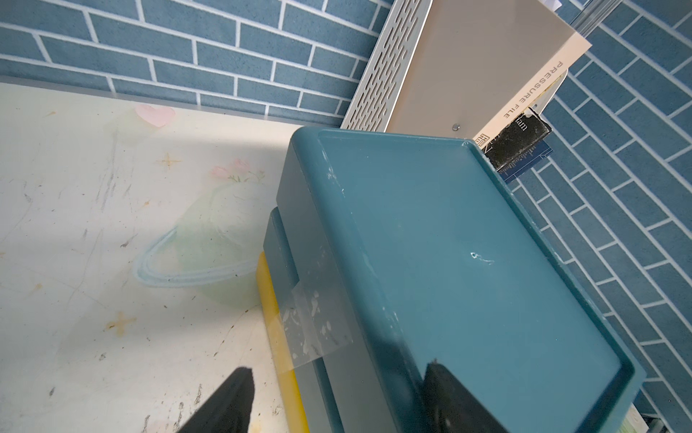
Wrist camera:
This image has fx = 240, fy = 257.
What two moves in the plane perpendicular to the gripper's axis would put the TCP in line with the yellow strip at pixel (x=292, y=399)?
4.5 centimetres left, 15.7 centimetres down
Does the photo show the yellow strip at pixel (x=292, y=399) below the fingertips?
yes
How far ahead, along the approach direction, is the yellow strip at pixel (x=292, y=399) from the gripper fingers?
8.0 centimetres
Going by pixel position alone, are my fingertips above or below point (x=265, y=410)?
above
